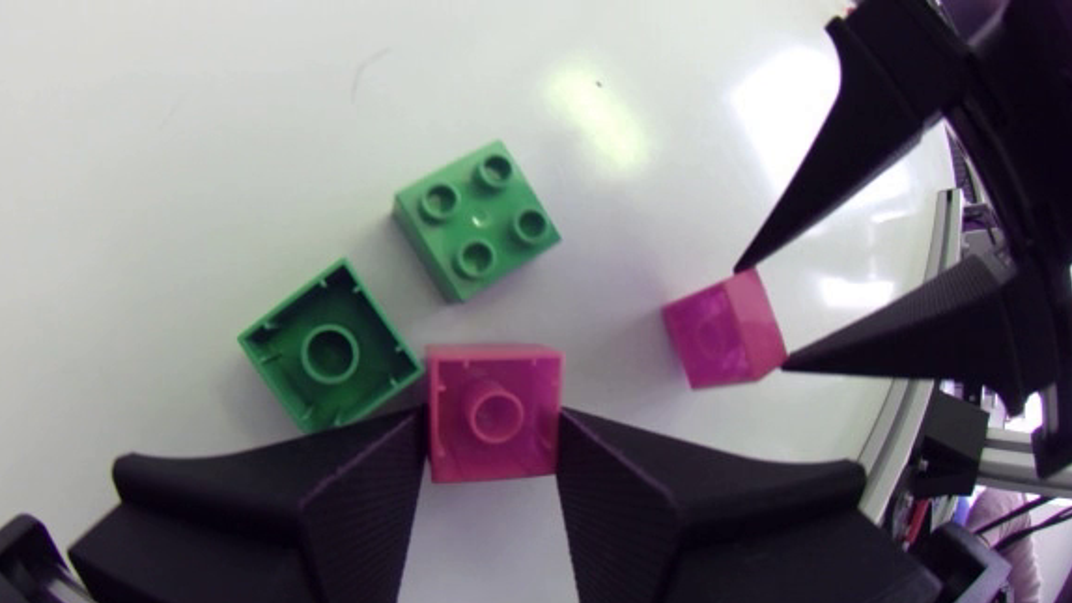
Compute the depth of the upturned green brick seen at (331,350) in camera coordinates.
about 9.1 cm
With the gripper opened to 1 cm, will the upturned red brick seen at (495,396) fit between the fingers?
no
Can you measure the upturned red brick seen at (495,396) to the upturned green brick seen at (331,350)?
about 3.8 cm
